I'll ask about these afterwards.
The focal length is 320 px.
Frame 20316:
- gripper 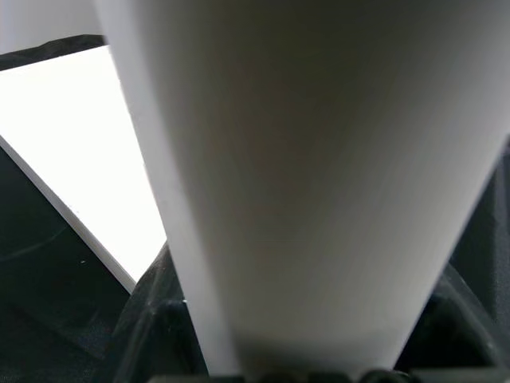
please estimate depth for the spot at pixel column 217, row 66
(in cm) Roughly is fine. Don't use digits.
Four centimetres
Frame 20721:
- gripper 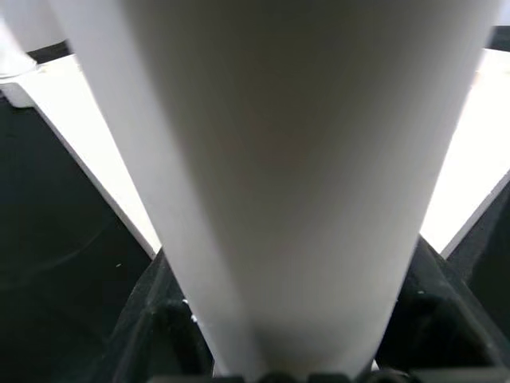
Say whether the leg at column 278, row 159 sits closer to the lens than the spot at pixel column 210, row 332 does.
Yep
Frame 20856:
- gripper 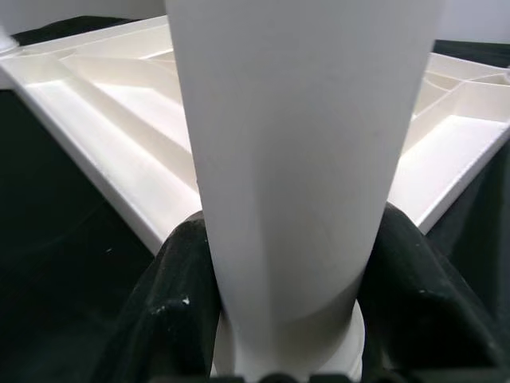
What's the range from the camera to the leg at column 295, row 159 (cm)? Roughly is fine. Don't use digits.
Five centimetres
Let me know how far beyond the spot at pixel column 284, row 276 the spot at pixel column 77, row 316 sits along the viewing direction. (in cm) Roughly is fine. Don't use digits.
Eight centimetres
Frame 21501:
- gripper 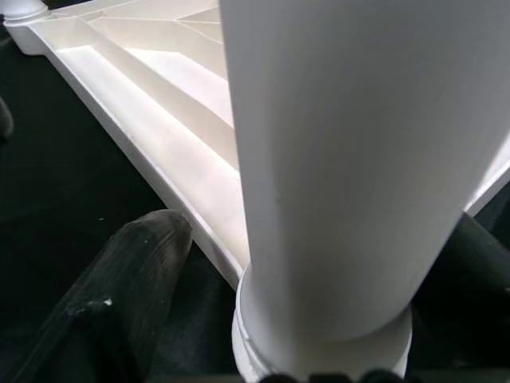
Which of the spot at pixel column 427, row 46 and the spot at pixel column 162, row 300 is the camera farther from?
The spot at pixel column 162, row 300
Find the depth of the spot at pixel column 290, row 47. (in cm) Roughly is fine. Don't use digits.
Five centimetres
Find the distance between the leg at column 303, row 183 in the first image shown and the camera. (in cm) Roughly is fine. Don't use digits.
Five centimetres
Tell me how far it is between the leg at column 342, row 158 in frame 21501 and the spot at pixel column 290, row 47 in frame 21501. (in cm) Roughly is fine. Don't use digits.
Two centimetres
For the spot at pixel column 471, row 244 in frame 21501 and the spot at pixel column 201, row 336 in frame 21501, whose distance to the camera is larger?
The spot at pixel column 201, row 336 in frame 21501
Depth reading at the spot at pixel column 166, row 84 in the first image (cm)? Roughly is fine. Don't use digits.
Four centimetres
